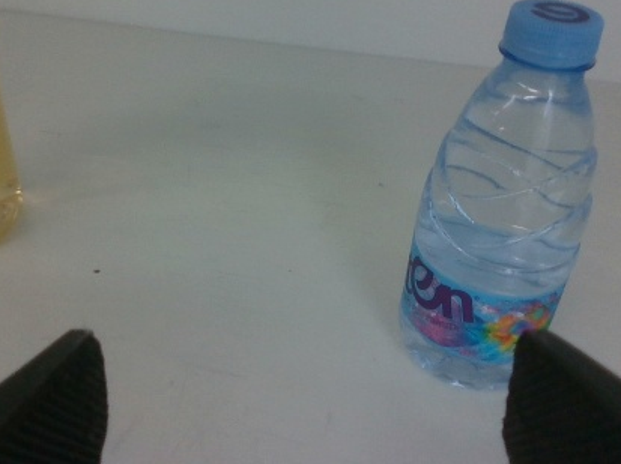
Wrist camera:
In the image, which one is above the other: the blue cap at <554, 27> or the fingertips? the blue cap at <554, 27>
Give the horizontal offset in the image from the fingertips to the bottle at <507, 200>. 7 cm right
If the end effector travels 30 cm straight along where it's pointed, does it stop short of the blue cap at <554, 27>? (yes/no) no
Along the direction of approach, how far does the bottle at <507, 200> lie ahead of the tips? around 12 cm
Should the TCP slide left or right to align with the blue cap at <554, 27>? right
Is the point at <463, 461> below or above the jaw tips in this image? below
